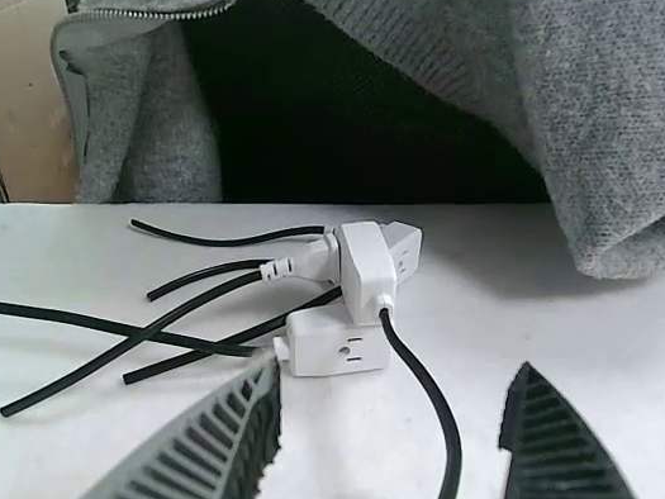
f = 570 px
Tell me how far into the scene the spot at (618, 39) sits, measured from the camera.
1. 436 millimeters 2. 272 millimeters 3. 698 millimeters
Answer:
2
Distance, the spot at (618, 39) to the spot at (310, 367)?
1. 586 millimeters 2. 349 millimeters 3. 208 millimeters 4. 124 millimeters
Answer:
3
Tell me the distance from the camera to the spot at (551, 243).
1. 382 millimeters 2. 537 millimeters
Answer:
1
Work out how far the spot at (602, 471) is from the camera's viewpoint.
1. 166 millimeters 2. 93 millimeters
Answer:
2
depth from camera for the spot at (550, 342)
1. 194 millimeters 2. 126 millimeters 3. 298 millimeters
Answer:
3
